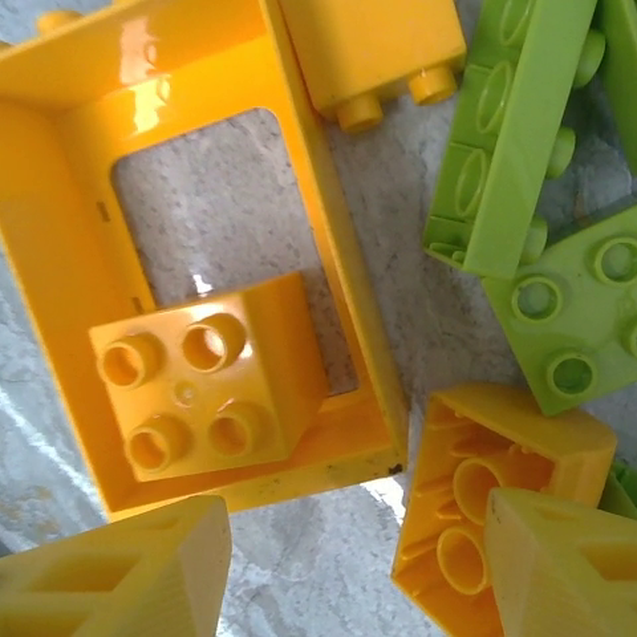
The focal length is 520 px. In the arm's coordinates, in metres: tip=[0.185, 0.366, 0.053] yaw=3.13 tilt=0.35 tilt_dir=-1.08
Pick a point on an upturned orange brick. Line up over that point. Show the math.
Upturned orange brick: at (490, 465)
Going straight down, the gripper lands at: (363, 498)
Gap right in the picture ≈ 0.024 m
Gap up in the picture ≈ 0.005 m
Picture right, in the arm's axes = (cos(yaw), sin(yaw)) = (cos(3.13), sin(3.13)) = (-1.000, 0.012)
Picture up, in the arm's axes = (-sin(yaw), cos(yaw)) = (-0.012, -1.000)
Move = gap right × picture right + gap up × picture up = 0.024 × (-1.000, 0.012) + 0.005 × (-0.012, -1.000) = (-0.024, -0.005) m
Goal = tip + move = (0.185, 0.366) + (-0.024, -0.005) = (0.161, 0.361) m
Length of the move = √((-0.024)² + (-0.005)²) = 0.025 m
Already lined up (within 0.02 m)? 0.025 ≥ 0.02, so no
